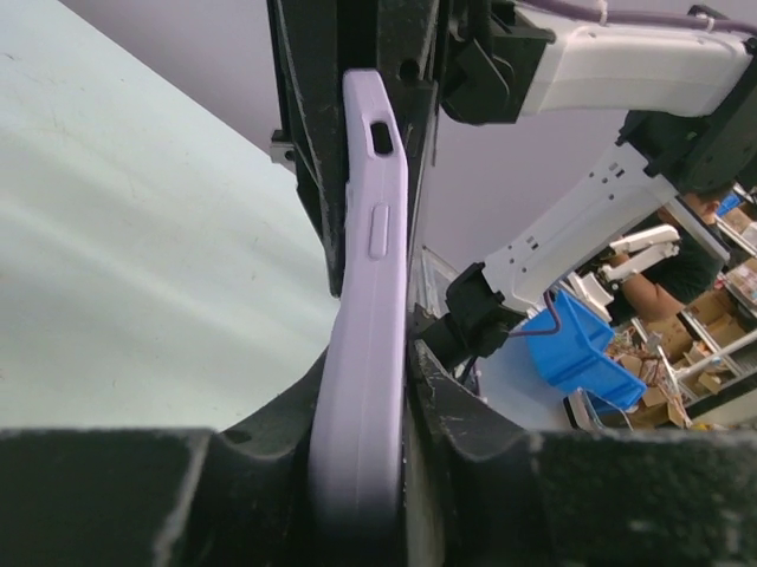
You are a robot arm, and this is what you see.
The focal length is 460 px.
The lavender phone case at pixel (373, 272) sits 55 millimeters from the gripper's fingertips.
